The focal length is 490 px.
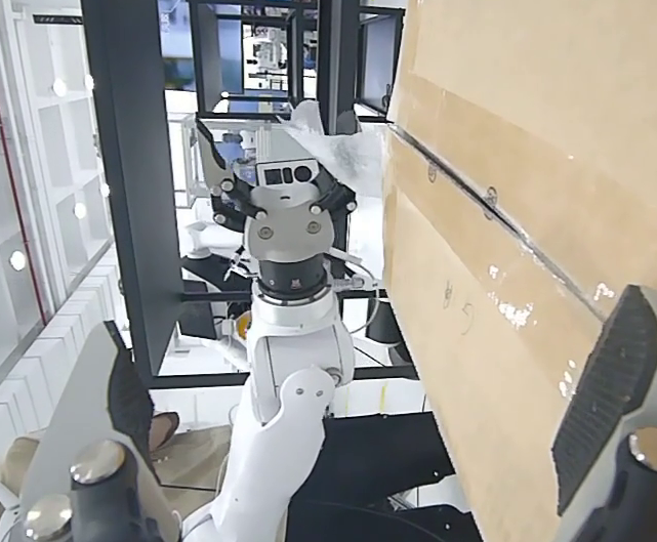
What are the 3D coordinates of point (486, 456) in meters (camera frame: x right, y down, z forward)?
(0.059, 0.072, 0.183)

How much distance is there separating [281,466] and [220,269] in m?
1.262

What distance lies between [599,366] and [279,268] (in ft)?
1.163

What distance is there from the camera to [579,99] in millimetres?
117

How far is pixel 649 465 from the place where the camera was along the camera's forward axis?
6.3 centimetres

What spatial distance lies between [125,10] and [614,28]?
77.9 centimetres

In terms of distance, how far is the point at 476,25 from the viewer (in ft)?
0.575

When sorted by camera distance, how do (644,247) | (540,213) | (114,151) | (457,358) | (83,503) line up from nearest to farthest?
(83,503) < (644,247) < (540,213) < (457,358) < (114,151)

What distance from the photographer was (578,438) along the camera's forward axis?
0.256 ft

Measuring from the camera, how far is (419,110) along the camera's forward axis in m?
0.242

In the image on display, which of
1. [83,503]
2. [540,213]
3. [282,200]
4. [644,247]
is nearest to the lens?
[83,503]

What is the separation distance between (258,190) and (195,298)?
2.379 ft

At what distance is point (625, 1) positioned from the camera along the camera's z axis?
0.098 metres

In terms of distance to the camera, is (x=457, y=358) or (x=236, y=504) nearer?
(x=457, y=358)

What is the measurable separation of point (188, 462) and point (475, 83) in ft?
3.278

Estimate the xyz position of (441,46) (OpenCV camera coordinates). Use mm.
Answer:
(48, -97, 212)

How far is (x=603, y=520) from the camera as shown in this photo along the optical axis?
6.2 centimetres

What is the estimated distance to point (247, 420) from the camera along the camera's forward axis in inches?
19.65

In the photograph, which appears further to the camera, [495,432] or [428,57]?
[428,57]

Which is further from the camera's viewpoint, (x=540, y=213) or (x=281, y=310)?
(x=281, y=310)

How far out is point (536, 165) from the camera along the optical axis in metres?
0.138

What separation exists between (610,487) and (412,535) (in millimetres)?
966

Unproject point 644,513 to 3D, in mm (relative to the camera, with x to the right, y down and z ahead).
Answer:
(41, 33, 60)
